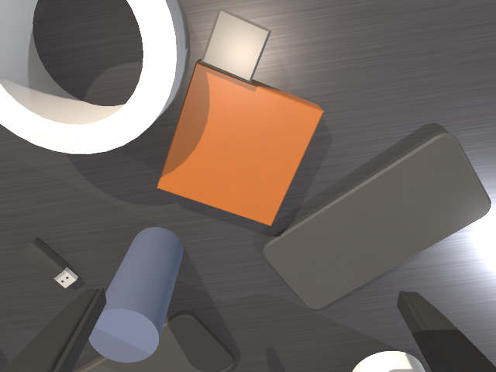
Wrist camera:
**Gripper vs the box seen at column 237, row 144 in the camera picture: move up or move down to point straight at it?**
Up

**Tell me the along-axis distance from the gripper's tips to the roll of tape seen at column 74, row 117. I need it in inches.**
4.0 inches

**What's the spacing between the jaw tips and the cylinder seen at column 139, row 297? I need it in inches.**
3.9 inches

